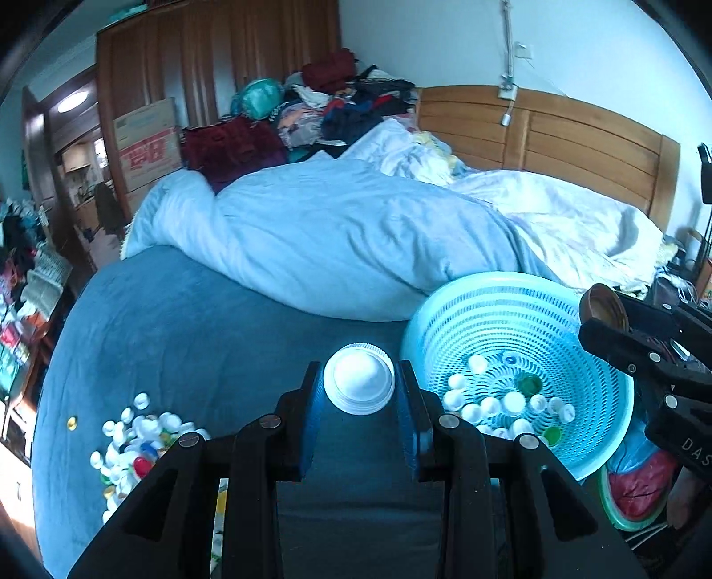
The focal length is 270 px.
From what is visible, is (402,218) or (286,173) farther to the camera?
(286,173)

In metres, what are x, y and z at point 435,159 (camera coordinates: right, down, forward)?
(0.301, -0.539, 0.906)

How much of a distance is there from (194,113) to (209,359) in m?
1.872

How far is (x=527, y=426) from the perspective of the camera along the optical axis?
30.6cm

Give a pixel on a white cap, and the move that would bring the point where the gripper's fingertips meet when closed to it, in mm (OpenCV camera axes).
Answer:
(358,385), offset (1, 0, -22)

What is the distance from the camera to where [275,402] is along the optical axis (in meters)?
0.403

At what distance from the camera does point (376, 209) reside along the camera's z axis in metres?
0.697

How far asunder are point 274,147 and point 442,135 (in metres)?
0.968

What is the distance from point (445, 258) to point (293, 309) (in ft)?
1.090

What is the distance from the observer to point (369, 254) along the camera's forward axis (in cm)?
58.5

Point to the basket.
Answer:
(596,427)

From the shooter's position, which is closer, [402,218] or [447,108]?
[402,218]

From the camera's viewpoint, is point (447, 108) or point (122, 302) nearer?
point (122, 302)

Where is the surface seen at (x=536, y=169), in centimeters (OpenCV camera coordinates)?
(77.5, -56.7, 88.5)

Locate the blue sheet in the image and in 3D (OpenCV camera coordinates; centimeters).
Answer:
[200, 333], at (-34.3, 7.1, 53.0)

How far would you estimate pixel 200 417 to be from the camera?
0.371m

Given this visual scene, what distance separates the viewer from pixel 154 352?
48.3cm

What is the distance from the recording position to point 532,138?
83.5cm

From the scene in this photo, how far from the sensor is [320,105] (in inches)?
54.61

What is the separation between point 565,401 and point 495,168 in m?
1.124
